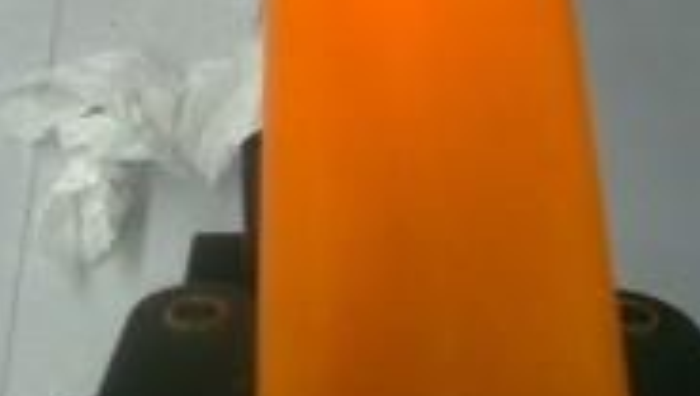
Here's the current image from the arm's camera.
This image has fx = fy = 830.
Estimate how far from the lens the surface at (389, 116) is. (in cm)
7.0

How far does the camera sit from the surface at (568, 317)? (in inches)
2.7

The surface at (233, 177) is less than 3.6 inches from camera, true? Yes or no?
no

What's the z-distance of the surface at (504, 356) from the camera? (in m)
0.065

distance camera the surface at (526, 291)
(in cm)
6.7

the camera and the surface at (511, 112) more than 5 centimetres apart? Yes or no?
yes

